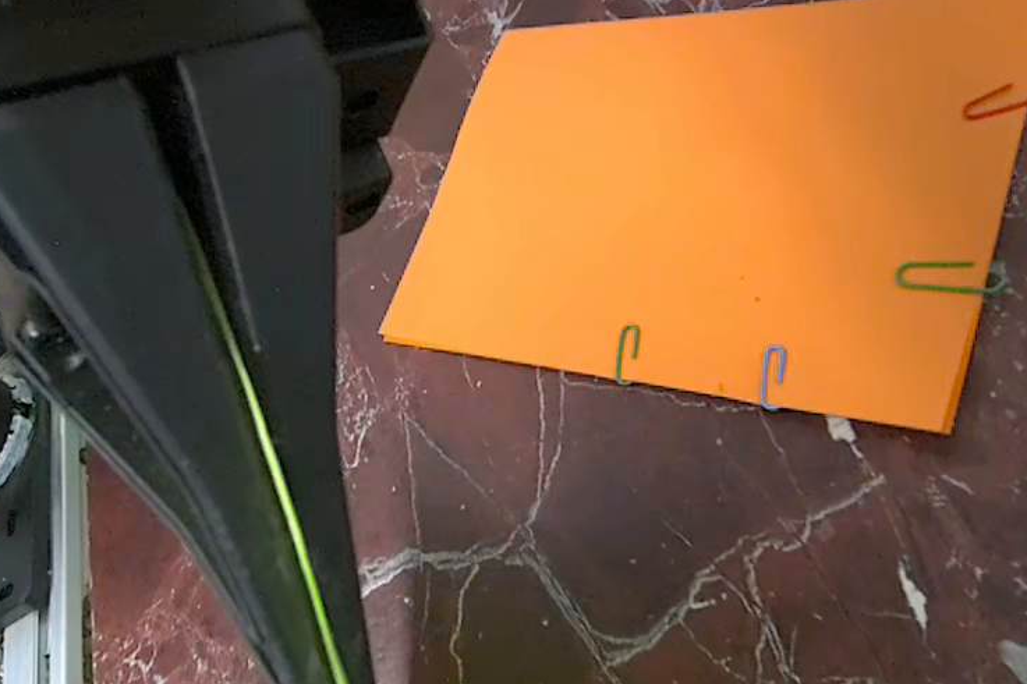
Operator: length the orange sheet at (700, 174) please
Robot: approximately 208 mm
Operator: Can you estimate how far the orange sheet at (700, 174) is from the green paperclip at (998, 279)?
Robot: approximately 102 mm
